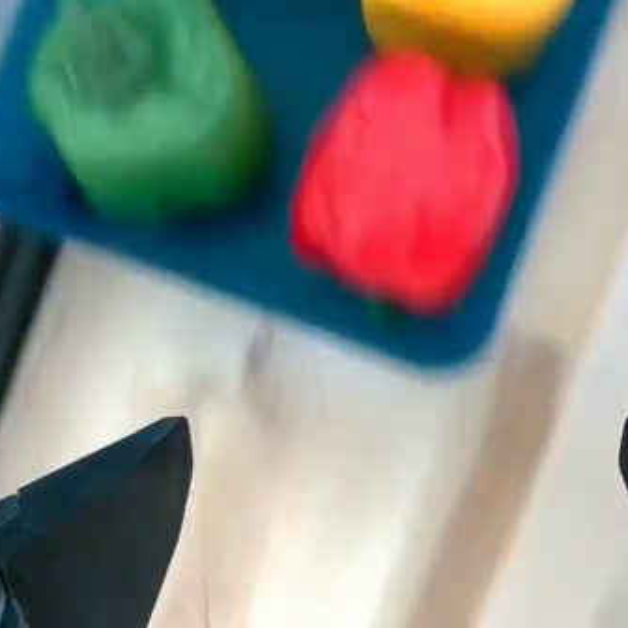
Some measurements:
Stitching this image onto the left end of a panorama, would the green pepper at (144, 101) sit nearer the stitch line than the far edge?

no

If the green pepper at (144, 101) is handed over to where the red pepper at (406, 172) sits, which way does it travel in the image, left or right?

right

